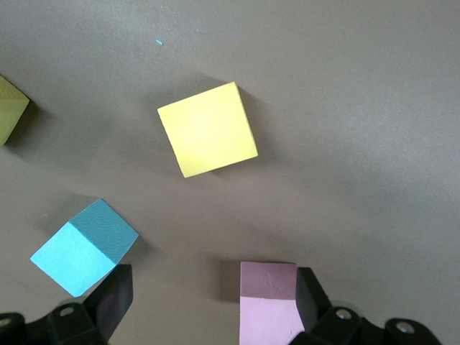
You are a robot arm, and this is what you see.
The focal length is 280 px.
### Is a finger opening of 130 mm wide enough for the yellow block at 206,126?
Yes

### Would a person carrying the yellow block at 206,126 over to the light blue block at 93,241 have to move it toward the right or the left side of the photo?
Left

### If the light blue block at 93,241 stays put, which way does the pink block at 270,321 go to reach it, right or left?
Left

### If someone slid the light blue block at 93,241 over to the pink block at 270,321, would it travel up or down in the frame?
Down

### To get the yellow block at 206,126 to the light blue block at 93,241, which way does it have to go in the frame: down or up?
Down

